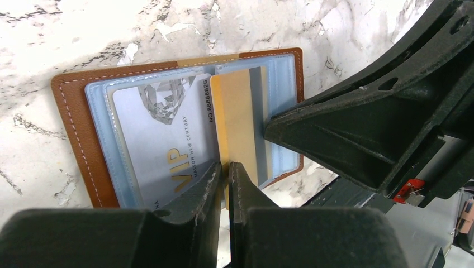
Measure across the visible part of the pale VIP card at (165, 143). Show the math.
Physical span ≈ 5.0 cm
Opposite edges: (128, 151), (216, 134)
Span in the image = √((216 - 128)² + (151 - 134)²) = 90 px
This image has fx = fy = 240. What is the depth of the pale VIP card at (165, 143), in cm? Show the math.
Depth = focal length · physical span / span in the image = 240 · 5.0 / 90 = 13.3 cm
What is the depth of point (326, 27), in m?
0.202
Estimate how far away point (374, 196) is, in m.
0.327
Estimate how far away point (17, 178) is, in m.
0.105
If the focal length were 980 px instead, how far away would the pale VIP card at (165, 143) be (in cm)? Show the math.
Depth = focal length · physical span / span in the image = 980 · 5.0 / 90 = 54.4 cm
